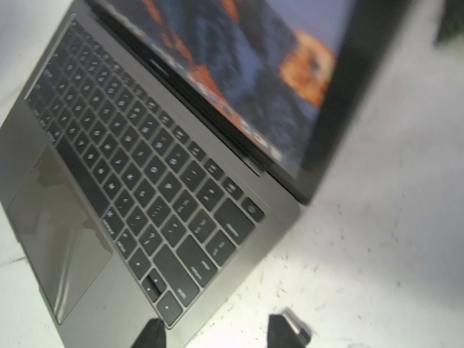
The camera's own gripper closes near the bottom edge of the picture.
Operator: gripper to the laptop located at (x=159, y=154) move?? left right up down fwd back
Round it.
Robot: left 2 in; up 1 in; forward 5 in
